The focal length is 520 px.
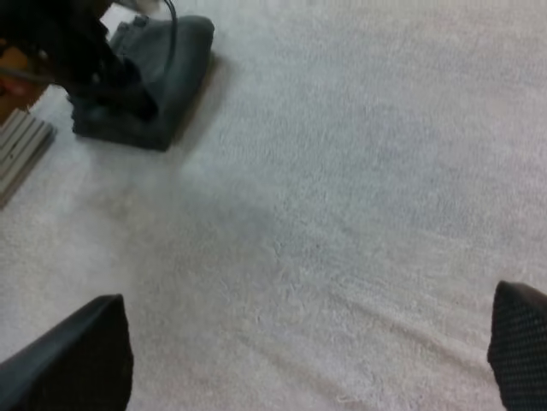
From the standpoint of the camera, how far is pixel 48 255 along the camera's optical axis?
1.889 ft

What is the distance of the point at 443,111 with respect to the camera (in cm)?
49.0

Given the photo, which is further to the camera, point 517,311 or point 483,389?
point 483,389

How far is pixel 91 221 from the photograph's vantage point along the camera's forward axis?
0.58m

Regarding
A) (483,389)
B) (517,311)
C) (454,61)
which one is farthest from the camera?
(454,61)

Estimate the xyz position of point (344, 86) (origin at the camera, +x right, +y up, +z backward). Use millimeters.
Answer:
(67, 132, -544)

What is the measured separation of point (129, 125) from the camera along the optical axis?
577 millimetres

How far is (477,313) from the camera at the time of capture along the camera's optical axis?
0.40 m

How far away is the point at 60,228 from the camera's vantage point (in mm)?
589

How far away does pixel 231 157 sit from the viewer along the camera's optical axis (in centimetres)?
55.3

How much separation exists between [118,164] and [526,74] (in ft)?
1.43

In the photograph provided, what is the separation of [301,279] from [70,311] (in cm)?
24.5

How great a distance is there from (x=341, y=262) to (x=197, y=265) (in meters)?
0.14

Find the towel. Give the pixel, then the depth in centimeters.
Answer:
(175, 69), 57.9 centimeters

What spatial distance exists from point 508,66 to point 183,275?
363 mm

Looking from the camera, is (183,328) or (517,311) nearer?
(517,311)

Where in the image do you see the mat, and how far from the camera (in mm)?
(359, 171), 493 mm

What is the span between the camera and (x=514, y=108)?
0.47 metres

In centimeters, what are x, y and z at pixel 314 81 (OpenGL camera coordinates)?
(3.8, 14.1, -56.0)
